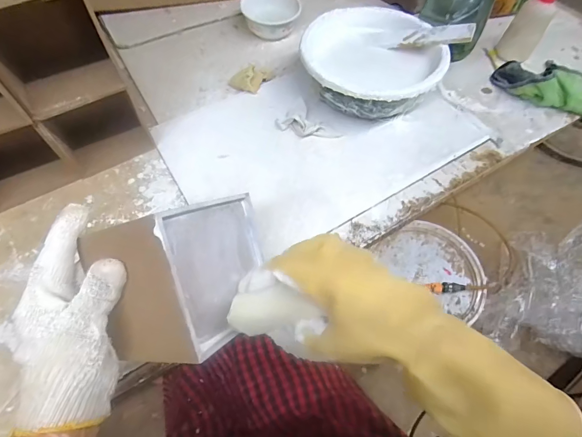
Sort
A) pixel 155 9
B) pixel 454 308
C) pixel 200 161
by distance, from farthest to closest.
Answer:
pixel 454 308
pixel 155 9
pixel 200 161

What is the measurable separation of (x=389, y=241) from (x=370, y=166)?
0.440 meters

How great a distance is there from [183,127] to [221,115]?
0.064 meters

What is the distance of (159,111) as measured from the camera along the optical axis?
557 millimetres

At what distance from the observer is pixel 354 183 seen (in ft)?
1.548

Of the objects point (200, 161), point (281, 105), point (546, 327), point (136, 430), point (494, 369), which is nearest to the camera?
point (494, 369)

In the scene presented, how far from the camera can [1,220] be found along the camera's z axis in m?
0.440

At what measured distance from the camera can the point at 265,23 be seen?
0.638 metres

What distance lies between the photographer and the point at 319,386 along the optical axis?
0.414 m

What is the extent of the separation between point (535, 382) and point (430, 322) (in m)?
0.088

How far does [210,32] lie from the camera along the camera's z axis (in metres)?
0.671

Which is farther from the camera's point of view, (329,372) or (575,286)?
(575,286)

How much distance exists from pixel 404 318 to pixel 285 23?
60.6 centimetres

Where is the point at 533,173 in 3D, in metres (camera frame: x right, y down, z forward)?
(1.001, -0.184, 1.388)

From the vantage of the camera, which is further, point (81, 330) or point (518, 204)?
point (518, 204)

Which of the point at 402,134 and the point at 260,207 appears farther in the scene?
the point at 402,134

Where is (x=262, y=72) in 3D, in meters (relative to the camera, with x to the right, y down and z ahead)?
(-0.049, -0.256, 0.588)

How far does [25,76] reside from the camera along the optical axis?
0.422 metres

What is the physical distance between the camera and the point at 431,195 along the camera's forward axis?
18.76 inches

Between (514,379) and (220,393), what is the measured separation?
363mm

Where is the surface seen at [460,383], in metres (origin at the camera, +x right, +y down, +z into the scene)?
(0.111, 0.109, 0.221)

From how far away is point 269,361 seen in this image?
0.435 m

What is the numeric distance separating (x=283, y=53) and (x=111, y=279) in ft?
1.799
